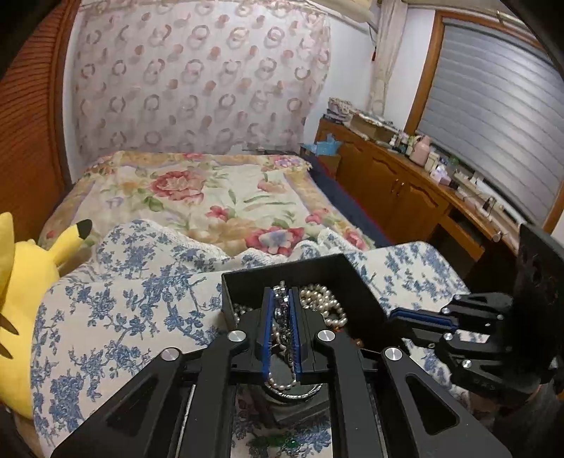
Query: Which object, pixel (329, 258) or pixel (429, 308), has more distance to the camera?
Result: pixel (429, 308)
Query: Please identify which of pixel (317, 276) and pixel (396, 288) is nearest the camera.
Result: pixel (317, 276)
Query: Find out if pixel (279, 125) is farther than 0.87 m from the camera
True or false?
Result: true
